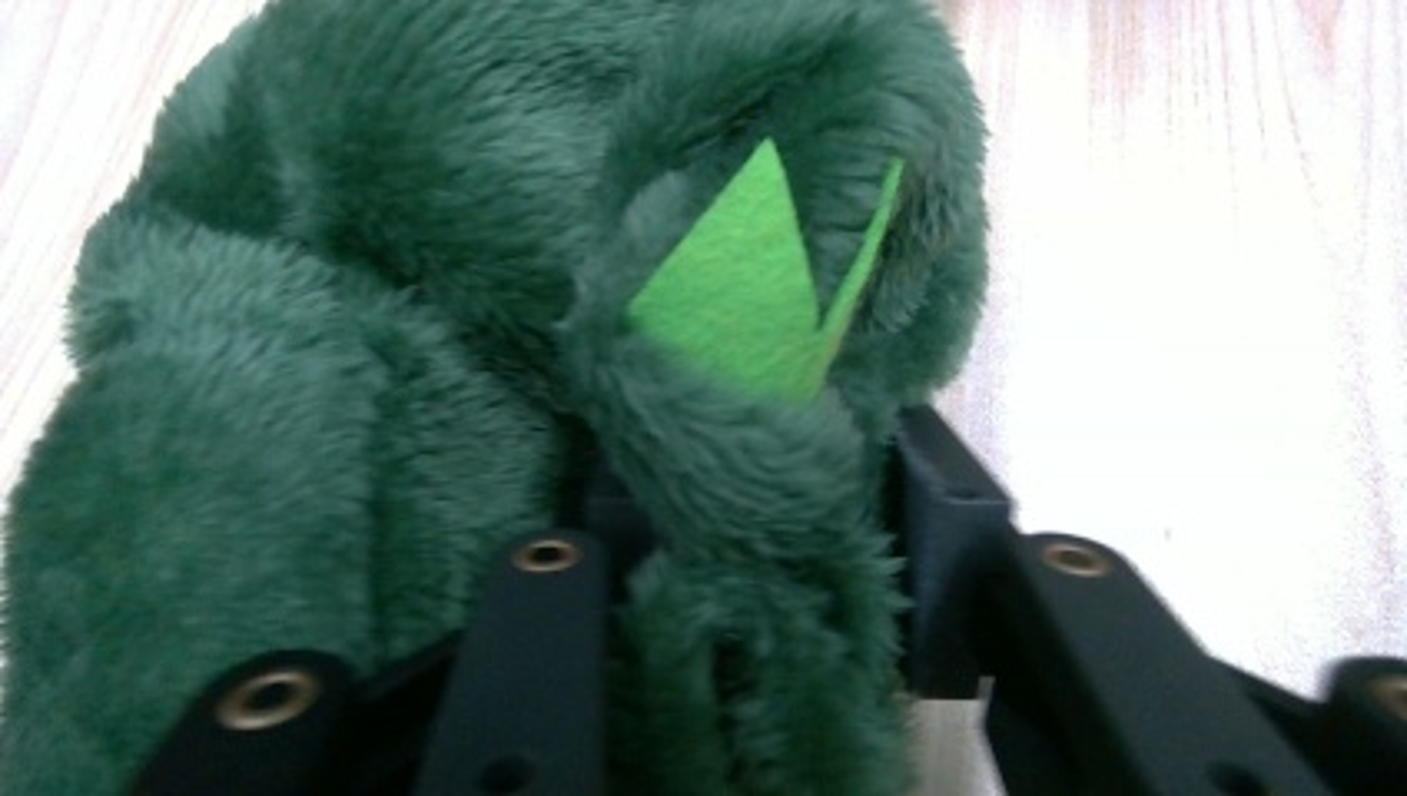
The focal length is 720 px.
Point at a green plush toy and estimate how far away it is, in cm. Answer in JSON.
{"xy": [509, 233], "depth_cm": 8.3}
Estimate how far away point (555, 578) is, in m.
0.07
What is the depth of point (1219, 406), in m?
0.11
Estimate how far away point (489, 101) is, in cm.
8.2
